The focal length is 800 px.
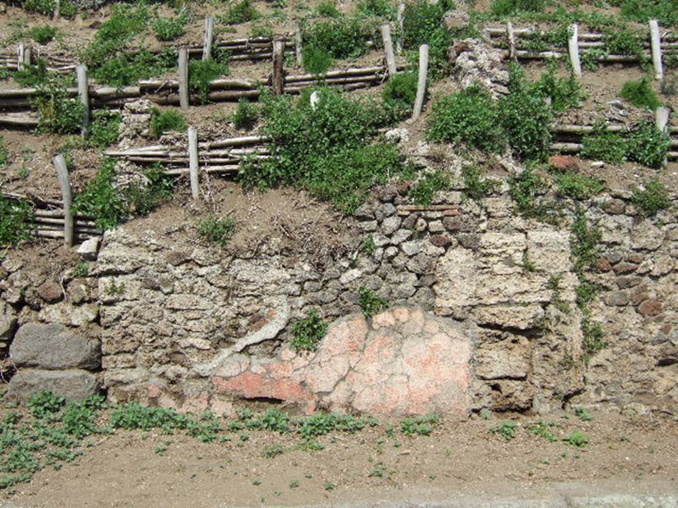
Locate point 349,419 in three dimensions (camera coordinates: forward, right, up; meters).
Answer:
(6.96, 0.09, -1.43)

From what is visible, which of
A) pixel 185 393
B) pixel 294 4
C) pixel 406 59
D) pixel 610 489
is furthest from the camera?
pixel 294 4

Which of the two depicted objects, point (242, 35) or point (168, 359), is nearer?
point (168, 359)

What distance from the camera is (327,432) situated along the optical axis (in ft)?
22.7

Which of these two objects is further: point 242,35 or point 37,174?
point 242,35

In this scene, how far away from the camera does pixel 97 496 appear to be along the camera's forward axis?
606 centimetres

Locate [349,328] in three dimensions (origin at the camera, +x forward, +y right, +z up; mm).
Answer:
(7281, 99, -675)

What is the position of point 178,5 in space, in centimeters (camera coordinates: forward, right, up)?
(1105, -221, 342)

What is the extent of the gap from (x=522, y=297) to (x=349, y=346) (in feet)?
5.37

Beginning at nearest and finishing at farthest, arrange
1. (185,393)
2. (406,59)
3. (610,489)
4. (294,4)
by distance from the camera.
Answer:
(610,489) → (185,393) → (406,59) → (294,4)

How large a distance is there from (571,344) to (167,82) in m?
5.07

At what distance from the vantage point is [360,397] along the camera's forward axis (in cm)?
712

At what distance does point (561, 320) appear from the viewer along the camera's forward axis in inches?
293

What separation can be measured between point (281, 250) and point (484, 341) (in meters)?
2.03

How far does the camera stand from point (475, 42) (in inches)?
350

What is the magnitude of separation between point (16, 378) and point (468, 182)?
4.50 meters

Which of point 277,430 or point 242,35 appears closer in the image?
point 277,430

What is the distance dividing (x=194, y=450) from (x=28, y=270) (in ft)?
8.16

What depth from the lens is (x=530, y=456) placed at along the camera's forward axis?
6.62 metres

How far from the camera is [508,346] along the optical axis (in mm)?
7332

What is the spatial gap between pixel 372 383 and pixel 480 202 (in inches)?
77.3

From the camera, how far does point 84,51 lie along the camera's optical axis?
9680mm

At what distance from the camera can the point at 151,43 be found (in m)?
9.92
